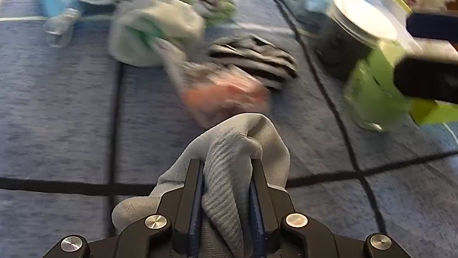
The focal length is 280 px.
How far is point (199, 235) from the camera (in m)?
0.088
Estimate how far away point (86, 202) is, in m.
0.127
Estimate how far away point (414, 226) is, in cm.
15.1
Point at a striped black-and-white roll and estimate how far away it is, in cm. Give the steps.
Position in the image: (260, 58)
Edge pixels: (219, 39), (294, 77)
Size in the image = √((294 - 219)² + (77 - 39)²) = 84 px
Actual size ≈ 6.3 cm
Distance from the camera = focal length × actual size / size in the image = 280 × 6.3 / 84 = 21.0 cm
